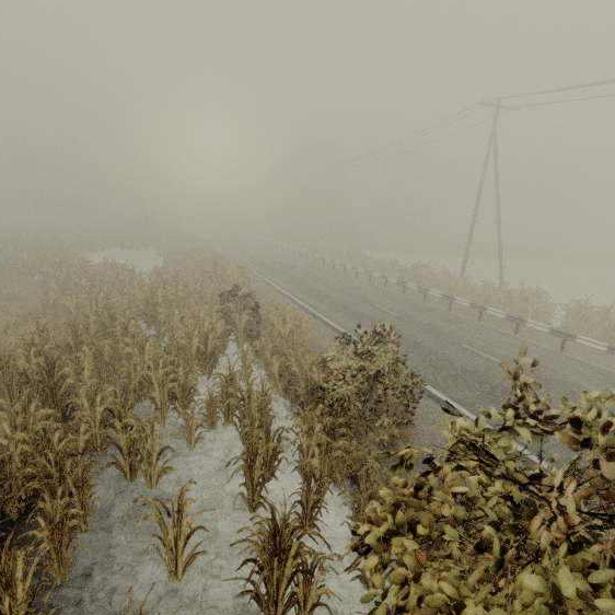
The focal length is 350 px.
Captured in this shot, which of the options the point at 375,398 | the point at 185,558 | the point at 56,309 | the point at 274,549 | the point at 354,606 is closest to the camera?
the point at 274,549

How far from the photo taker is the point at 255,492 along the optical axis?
19.6 ft

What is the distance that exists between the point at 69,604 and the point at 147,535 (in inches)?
50.3

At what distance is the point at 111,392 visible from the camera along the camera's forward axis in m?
7.16

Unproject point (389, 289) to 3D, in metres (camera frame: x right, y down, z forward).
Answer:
(5.46, -1.17, 23.98)

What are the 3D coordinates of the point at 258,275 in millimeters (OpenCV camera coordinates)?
(-3716, -2400, 26466)

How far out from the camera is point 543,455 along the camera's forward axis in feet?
25.3

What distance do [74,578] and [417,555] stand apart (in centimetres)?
500

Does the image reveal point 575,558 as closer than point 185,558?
Yes

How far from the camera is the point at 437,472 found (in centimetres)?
376

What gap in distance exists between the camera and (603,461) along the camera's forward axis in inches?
105

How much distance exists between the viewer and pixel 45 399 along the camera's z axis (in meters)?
8.06

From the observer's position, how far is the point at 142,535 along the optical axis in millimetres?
5607

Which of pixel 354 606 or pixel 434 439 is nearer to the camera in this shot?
pixel 354 606

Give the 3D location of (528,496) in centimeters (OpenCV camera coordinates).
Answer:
(175, 151, 282)

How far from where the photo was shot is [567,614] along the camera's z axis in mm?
2672

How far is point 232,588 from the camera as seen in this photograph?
4.98m

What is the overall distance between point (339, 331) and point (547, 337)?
9571 millimetres

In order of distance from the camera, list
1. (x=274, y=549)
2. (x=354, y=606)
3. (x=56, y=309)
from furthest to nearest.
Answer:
(x=56, y=309)
(x=354, y=606)
(x=274, y=549)

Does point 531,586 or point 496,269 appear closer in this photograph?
point 531,586
